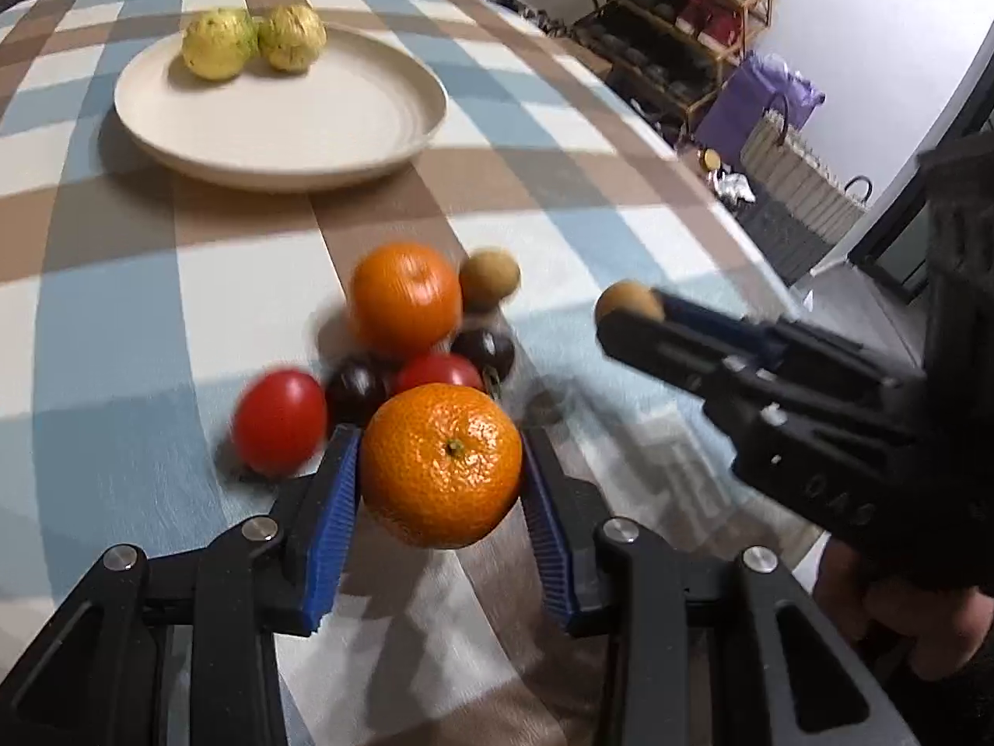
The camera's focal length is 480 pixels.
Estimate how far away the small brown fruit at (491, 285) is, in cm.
20.1
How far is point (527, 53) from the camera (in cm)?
46.4
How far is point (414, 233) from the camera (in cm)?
22.8
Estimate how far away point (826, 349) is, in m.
0.14
